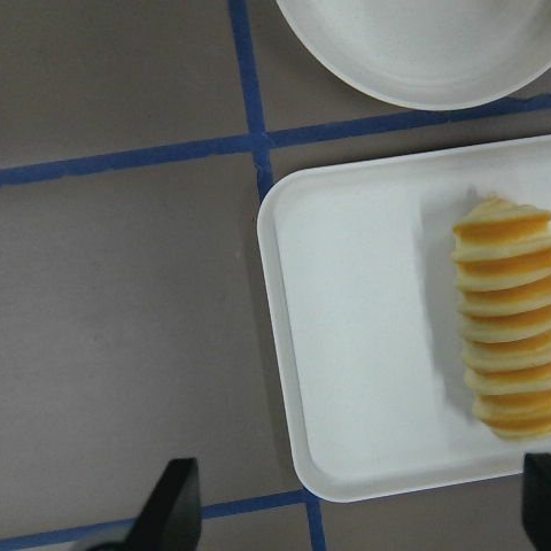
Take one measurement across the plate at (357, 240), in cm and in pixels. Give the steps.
Physical span: about 22.1 cm
Edge pixels: (466, 148), (511, 472)
Span in pixels = sqrt((511 - 466)^2 + (472 - 148)^2) = 327 px
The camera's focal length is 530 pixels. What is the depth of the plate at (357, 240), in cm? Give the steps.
Distance from the camera = focal length * physical span / span in pixels = 530 * 22.1 / 327 = 35.8 cm
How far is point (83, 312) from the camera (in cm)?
33.4
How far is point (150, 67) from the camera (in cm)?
30.8
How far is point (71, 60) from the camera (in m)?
0.305
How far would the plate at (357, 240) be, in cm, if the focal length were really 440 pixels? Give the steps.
Distance from the camera = focal length * physical span / span in pixels = 440 * 22.1 / 327 = 29.7 cm
